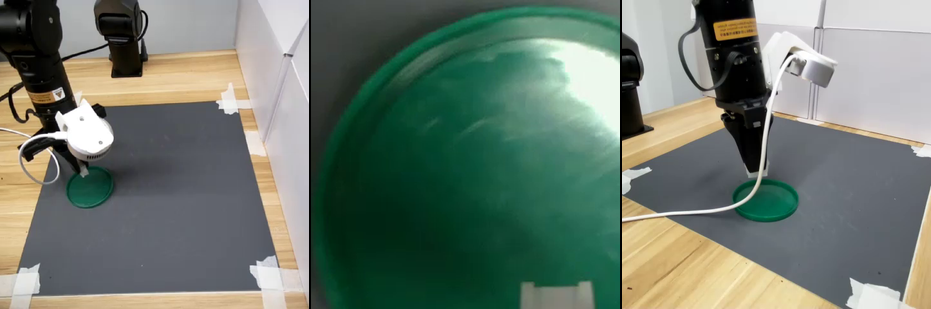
Measured point to point, point (338, 231) and the green lid at (527, 192) are 4.0 cm apart.
In this image, the depth of the green lid at (527, 192) is roughly 16.0 cm.
As the crow flies, point (317, 277) to point (599, 59) is 7.6 cm.
